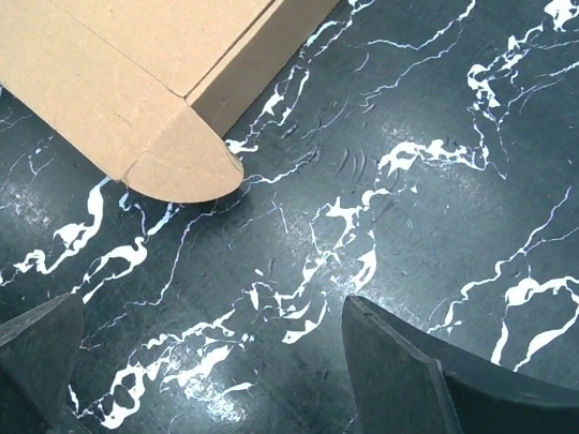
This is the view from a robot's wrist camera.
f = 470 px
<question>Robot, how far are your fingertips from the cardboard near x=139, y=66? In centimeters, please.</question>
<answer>roughly 18cm</answer>
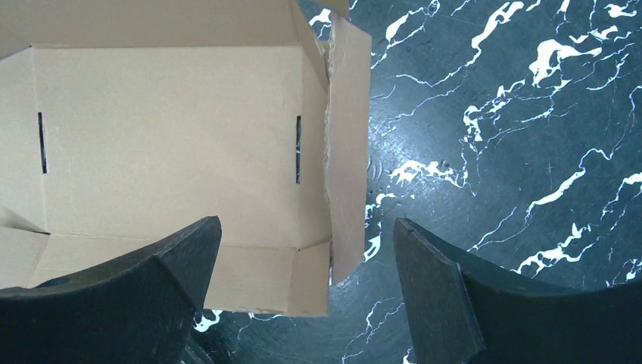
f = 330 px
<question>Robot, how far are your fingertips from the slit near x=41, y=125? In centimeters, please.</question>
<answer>roughly 34cm</answer>
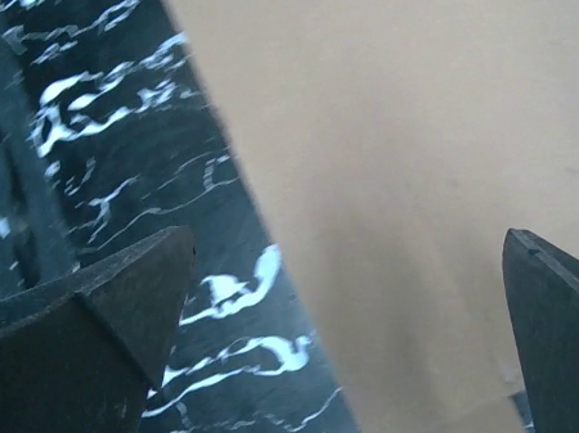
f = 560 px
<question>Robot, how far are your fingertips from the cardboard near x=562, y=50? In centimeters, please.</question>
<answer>roughly 13cm</answer>
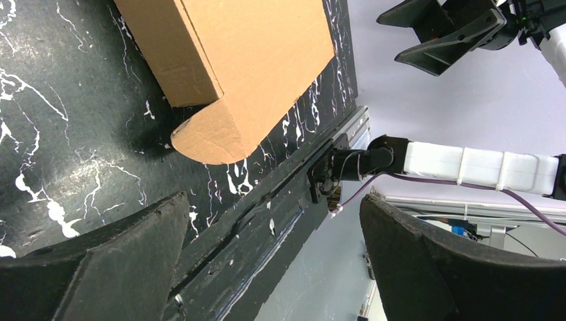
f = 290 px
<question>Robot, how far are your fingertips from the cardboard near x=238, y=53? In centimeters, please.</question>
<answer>roughly 15cm</answer>
